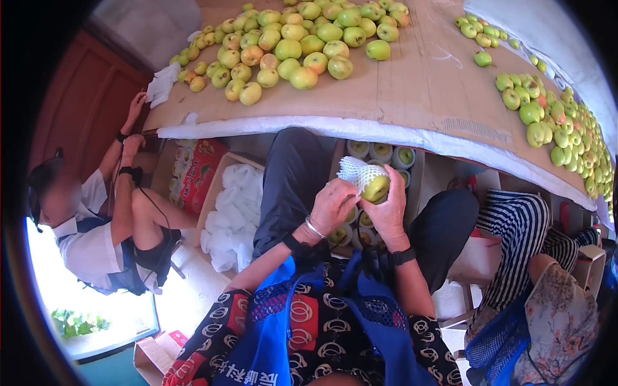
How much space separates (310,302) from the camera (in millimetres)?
252

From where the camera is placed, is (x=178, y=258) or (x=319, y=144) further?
(x=178, y=258)

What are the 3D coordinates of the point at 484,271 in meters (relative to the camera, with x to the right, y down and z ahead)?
(0.726, 0.333, 0.654)

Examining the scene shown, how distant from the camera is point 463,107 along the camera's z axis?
37.6cm

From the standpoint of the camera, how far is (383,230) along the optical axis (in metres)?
0.365

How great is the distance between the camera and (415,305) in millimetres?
318

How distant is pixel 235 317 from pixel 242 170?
0.512m

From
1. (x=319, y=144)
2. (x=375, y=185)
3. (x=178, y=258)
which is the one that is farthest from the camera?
(x=178, y=258)

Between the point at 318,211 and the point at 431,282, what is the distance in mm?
291

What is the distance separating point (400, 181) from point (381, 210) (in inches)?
2.60

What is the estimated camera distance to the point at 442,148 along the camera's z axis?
1.254ft

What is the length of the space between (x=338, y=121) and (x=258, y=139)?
63.6cm

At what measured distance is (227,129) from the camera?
0.459 meters

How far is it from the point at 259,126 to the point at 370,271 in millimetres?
418

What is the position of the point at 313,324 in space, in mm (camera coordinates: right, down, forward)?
(-19, 166, 226)

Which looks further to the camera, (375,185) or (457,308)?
(457,308)

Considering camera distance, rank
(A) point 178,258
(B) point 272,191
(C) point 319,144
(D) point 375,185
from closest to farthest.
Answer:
(D) point 375,185
(B) point 272,191
(C) point 319,144
(A) point 178,258

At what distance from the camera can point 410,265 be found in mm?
345

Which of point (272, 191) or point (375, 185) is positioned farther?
point (272, 191)

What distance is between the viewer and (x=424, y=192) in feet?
2.504

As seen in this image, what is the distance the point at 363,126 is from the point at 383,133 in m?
0.047

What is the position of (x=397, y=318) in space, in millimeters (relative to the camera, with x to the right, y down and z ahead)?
(102, 175, 240)

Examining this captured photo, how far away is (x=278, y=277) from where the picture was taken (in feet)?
0.948
